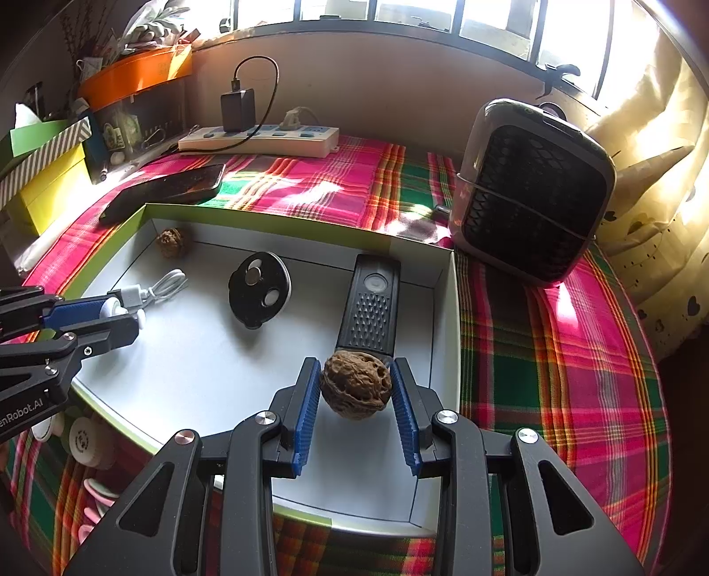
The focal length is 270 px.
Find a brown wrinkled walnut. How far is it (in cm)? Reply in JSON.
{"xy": [355, 383], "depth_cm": 10.3}
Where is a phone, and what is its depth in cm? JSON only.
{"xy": [198, 184], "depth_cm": 24.0}
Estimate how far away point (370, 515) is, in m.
0.09
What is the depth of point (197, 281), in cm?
16.6
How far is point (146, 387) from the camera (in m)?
0.12
